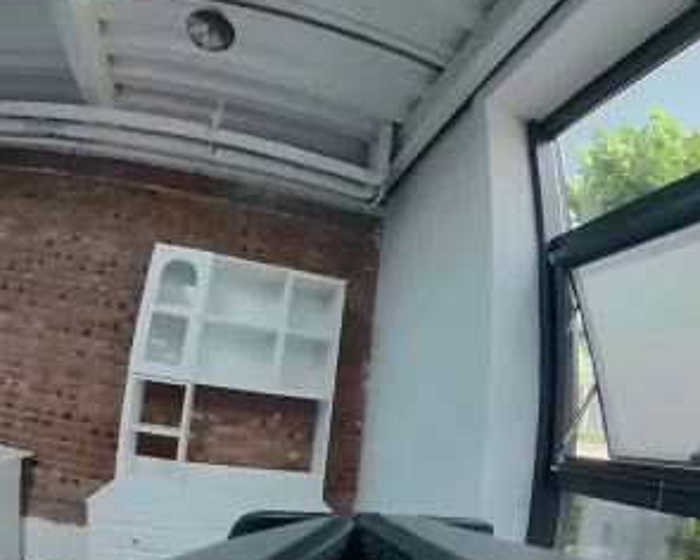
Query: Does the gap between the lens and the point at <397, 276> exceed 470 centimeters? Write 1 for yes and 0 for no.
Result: 0
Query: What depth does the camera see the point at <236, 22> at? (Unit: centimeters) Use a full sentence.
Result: From the viewpoint of this photo, the point at <236, 22> is 152.6 centimeters away.
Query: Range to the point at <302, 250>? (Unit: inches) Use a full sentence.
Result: The camera is separated from the point at <302, 250> by 87.3 inches.
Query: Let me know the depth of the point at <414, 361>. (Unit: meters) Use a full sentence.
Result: From the viewpoint of this photo, the point at <414, 361> is 1.639 meters away.
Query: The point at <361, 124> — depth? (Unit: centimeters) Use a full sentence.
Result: The range from the camera to the point at <361, 124> is 214.9 centimeters.
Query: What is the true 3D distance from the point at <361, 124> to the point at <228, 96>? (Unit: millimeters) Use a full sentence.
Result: The Euclidean distance from the point at <361, 124> to the point at <228, 96> measures 809 millimeters.
